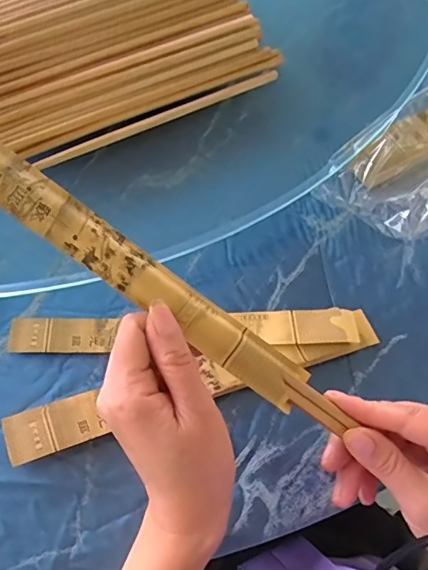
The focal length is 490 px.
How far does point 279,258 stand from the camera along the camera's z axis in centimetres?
42.5

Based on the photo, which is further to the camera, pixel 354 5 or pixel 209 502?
pixel 354 5

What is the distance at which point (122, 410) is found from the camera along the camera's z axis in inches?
9.18

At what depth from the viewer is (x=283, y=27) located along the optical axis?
59.4cm

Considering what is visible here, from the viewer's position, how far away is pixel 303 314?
0.38m

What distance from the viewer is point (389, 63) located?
51.8 centimetres

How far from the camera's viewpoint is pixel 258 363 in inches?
10.40

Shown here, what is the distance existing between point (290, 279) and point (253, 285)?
1.20 inches

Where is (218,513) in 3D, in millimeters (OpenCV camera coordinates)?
(2, 123, 250)

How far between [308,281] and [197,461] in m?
0.22

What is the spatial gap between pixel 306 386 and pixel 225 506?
3.10 inches

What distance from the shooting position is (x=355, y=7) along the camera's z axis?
587 millimetres

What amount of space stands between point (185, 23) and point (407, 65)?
0.21 m

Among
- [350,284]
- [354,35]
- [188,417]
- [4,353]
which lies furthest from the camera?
[354,35]

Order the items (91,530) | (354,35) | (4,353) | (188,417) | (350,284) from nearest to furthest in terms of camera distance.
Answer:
(188,417)
(91,530)
(4,353)
(350,284)
(354,35)

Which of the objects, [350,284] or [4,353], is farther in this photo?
[350,284]

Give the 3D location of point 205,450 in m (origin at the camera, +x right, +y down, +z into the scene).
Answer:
(-0.004, 0.085, 0.243)

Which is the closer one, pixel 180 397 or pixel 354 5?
pixel 180 397

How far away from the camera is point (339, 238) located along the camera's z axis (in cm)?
44.1

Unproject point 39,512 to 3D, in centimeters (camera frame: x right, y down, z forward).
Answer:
(-11.9, 15.6, 30.7)

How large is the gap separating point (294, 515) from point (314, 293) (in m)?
0.17

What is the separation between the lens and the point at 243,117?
1.609 feet

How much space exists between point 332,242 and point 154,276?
0.23 metres
